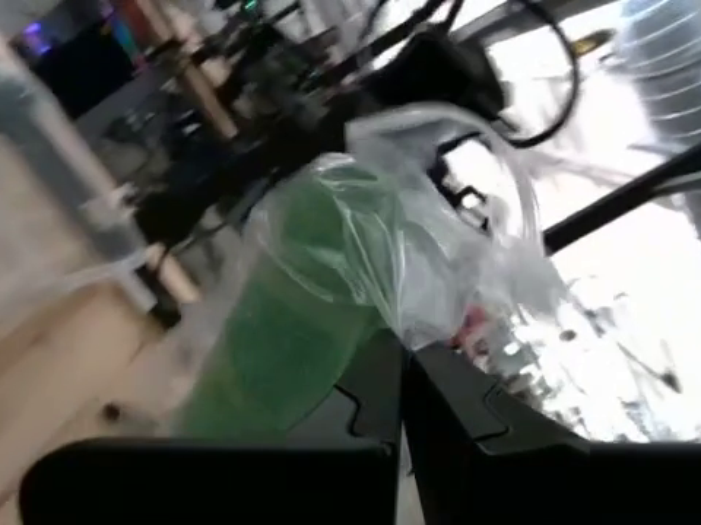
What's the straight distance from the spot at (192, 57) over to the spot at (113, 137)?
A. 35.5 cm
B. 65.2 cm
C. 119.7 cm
B.

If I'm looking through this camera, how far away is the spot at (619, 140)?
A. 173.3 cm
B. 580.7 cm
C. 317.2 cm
C.

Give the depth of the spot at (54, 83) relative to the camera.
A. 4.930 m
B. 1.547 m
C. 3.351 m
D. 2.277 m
D.

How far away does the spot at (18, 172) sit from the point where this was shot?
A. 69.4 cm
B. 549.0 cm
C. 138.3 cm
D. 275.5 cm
A.

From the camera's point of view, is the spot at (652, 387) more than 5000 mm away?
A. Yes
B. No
B.

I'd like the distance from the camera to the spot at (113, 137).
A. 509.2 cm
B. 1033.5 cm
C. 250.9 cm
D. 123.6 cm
C.

